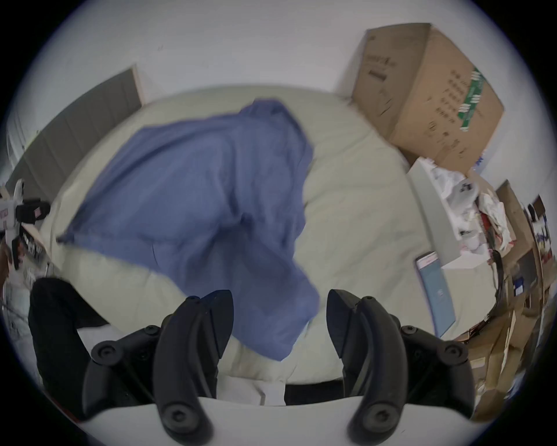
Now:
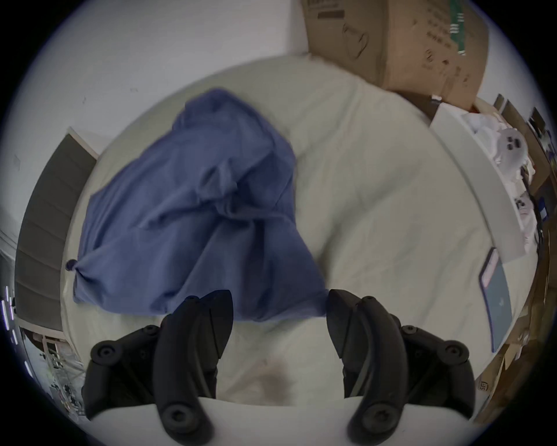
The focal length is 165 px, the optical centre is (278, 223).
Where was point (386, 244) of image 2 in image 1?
[348, 205]
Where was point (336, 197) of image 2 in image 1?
[329, 181]
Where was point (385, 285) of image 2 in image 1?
[344, 218]
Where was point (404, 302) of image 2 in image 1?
[353, 230]
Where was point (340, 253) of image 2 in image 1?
[326, 199]
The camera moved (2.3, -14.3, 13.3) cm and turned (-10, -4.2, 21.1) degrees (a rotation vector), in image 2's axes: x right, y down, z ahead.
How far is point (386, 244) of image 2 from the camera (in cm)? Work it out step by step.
Same point in image 1: (348, 205)
Lens distortion: too large to triangulate
Estimated depth ≈ 12.0 cm
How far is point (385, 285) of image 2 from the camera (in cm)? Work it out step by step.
Same point in image 1: (344, 218)
Lens distortion: too large to triangulate
Estimated depth ≈ 10.9 cm
